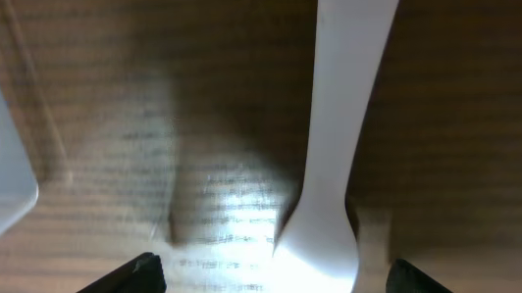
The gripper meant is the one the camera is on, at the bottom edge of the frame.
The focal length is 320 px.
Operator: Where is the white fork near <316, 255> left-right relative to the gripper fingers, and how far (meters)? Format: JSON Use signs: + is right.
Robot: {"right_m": 0.013}
